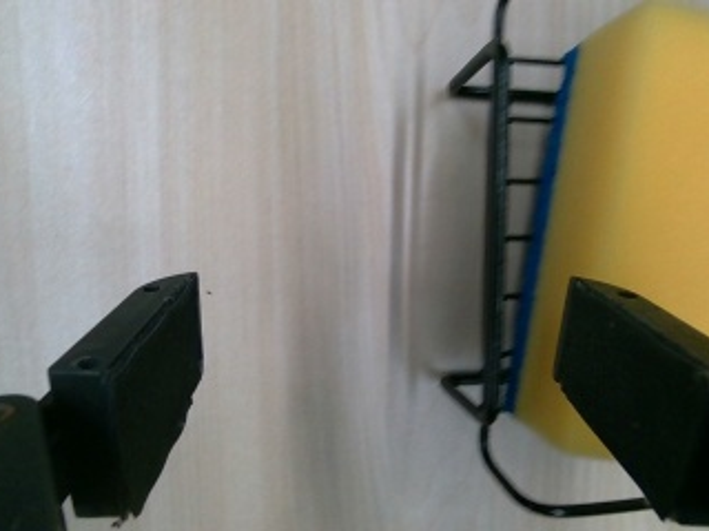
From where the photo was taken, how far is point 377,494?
0.589 ft

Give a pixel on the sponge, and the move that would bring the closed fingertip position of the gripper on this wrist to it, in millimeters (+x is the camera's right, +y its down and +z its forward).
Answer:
(661, 211), offset (68, -21, 2)

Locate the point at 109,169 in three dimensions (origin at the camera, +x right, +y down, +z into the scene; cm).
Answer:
(-8.0, -3.2, 15.3)

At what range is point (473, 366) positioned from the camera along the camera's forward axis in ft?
0.60

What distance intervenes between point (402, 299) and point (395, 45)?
90 mm

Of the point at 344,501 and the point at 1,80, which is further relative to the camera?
the point at 344,501

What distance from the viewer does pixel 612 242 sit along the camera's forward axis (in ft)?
0.38

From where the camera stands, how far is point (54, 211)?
15.1 cm

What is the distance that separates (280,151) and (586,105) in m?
0.09

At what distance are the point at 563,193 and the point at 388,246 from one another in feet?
0.20

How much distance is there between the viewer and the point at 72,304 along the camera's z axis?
0.15m

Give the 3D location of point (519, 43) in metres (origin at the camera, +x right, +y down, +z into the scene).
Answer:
(0.060, -0.081, 0.177)

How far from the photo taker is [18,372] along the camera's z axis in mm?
152

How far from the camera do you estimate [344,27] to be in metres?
0.17

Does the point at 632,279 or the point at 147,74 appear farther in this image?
the point at 147,74

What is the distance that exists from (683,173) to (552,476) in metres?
0.13

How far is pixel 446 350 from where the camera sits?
180 mm
